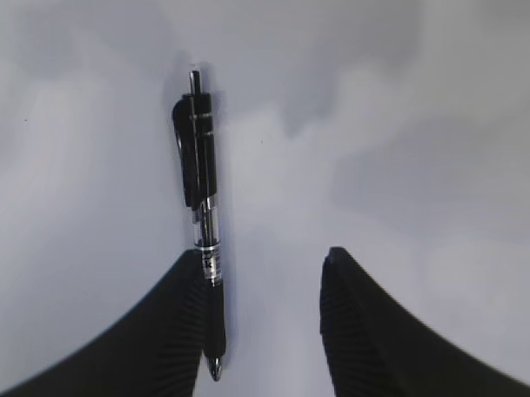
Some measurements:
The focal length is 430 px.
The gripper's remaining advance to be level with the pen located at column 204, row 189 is 6.1 centimeters.
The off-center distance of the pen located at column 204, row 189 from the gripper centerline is 2.3 centimeters to the left.
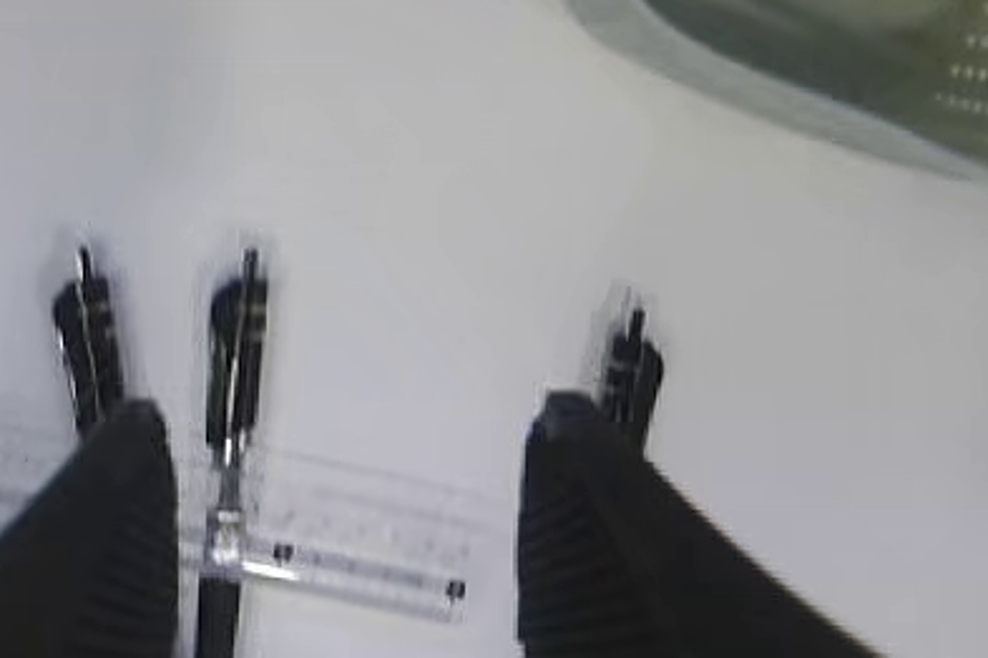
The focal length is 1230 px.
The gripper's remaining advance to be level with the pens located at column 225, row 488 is 17.7 centimeters.
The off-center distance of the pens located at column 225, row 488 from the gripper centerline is 3.0 centimeters to the left.
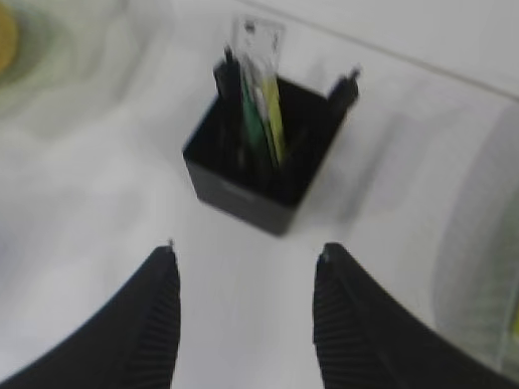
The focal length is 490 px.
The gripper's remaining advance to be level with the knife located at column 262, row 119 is 18.7 centimeters.
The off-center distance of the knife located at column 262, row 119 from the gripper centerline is 1.5 centimeters to the right.
